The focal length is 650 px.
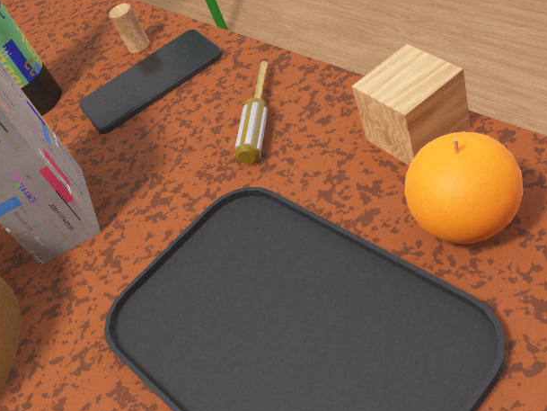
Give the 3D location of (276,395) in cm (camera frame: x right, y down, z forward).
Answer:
(0.2, 11.7, 40.1)

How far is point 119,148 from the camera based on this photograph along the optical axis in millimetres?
621

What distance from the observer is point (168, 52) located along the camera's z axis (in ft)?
2.267

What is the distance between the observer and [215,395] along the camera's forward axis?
0.414m

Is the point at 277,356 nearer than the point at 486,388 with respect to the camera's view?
No

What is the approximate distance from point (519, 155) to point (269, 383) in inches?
9.38

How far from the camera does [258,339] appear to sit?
43.1 centimetres

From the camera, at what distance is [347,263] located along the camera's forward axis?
449 millimetres

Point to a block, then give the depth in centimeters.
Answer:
(411, 102), 45.4 centimeters

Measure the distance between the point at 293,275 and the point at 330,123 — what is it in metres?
0.155

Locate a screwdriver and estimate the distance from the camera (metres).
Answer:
(252, 123), 0.548 metres

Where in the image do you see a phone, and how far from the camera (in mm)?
(149, 80), 667 mm

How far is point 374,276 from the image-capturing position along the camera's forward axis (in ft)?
1.428

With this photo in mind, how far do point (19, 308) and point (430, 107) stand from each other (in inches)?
14.02

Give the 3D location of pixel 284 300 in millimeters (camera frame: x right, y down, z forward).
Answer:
(7, 65, 445)

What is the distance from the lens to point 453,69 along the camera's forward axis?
463mm

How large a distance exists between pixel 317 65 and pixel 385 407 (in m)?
0.341

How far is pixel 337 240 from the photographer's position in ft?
1.524

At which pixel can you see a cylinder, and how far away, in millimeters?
[129, 28], 704 millimeters
